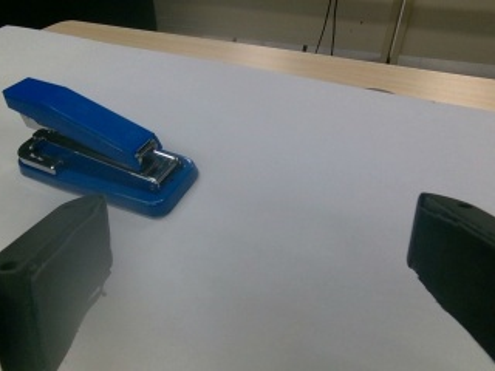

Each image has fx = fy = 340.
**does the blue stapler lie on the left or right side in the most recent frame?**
left

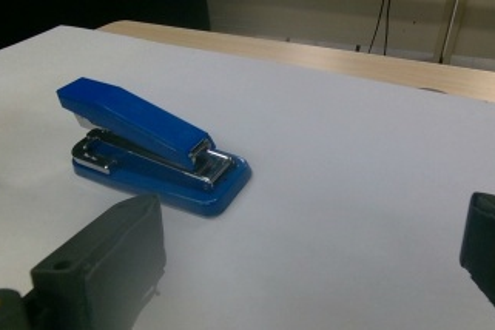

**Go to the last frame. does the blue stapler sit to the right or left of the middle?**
left

